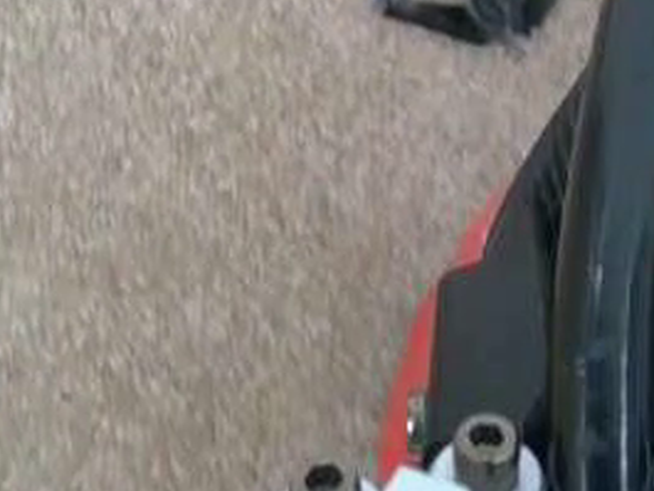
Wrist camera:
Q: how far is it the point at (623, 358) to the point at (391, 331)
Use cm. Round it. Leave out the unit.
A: 24
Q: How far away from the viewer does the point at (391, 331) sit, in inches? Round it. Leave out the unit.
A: 13
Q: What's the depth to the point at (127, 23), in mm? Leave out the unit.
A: 333
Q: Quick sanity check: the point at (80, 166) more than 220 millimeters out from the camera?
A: yes
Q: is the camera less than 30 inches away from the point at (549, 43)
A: yes
